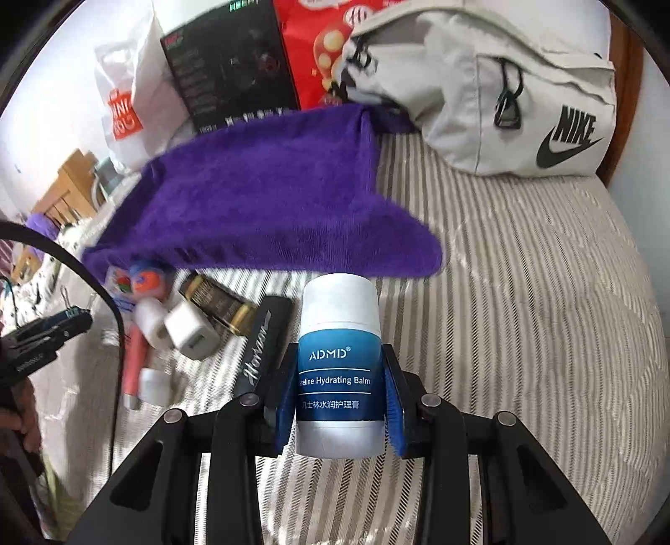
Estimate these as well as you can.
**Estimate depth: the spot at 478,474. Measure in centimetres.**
About 9.5 centimetres.

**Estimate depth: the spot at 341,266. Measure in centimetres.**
About 16.7 centimetres.

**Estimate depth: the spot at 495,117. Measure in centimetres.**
About 15.2 centimetres.

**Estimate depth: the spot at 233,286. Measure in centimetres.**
About 18.5 centimetres.

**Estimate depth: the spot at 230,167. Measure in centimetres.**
About 27.6 centimetres.

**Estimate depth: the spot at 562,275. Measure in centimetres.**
About 15.0 centimetres.

